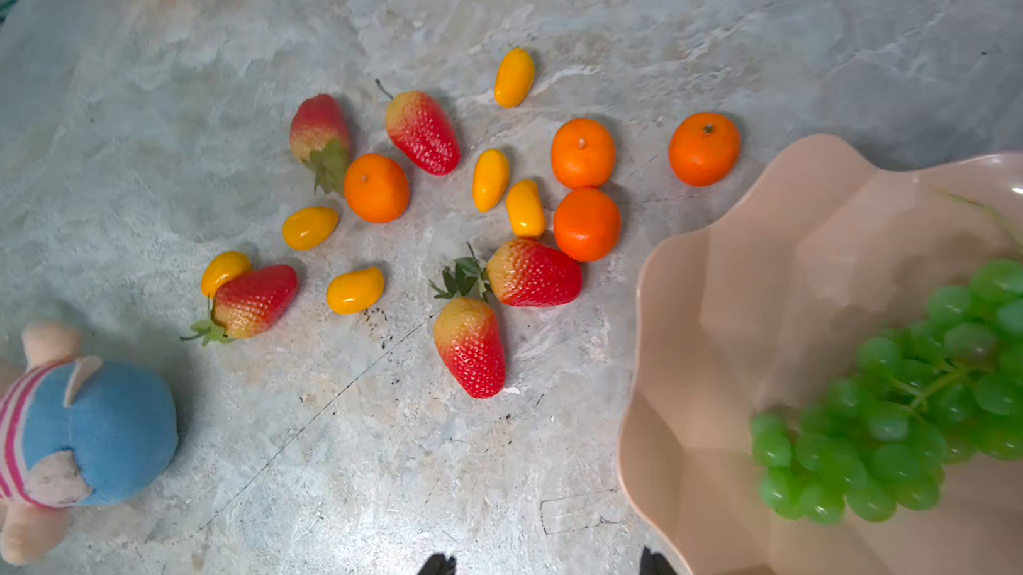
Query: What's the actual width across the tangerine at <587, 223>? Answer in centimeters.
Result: The tangerine at <587, 223>: about 4.1 cm.
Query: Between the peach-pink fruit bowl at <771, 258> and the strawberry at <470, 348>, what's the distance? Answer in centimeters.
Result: My estimate is 18.2 cm.
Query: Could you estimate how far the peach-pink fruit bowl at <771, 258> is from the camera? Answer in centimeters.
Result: That's 24.4 cm.
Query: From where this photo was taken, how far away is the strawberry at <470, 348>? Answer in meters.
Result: Its depth is about 0.257 m.
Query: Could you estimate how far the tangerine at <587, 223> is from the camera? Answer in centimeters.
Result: The tangerine at <587, 223> sits about 25.8 cm away.
